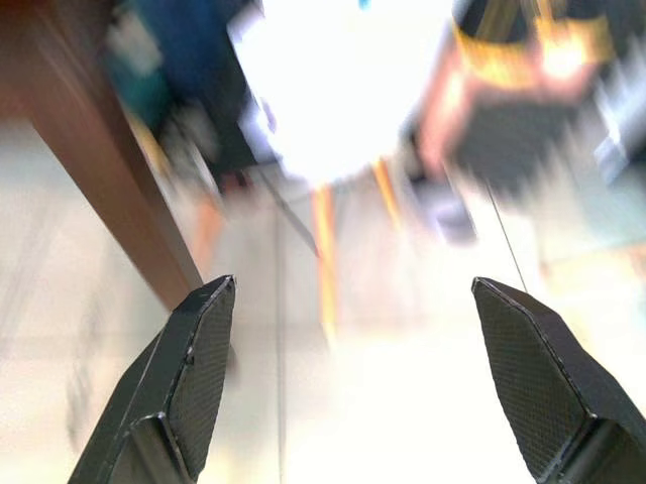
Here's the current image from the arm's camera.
depth reading for the table leg at (x=96, y=171):
10.0 inches
point (x=310, y=293) distance from lens:
34.2 inches
point (x=317, y=381) vs point (x=162, y=454) depth delta:
28.3 inches
additional distance point (x=255, y=270) beyond point (x=537, y=367):
31.9 inches
point (x=391, y=324) z-depth:
33.2 inches
depth to point (x=496, y=234):
37.4 inches
